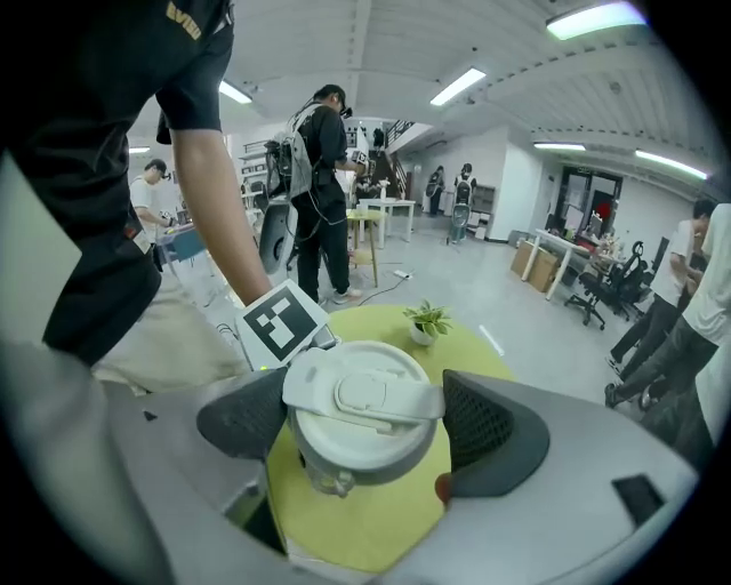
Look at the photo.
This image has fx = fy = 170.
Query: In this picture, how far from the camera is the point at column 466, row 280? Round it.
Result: 7 ft.
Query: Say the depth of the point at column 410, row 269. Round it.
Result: 7 ft.
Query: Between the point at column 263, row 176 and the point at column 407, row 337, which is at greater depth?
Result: The point at column 263, row 176.
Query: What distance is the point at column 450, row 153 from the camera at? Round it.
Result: 13 ft.
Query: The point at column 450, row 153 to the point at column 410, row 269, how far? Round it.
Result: 15 ft.
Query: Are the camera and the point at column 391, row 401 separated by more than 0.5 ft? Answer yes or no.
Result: No.
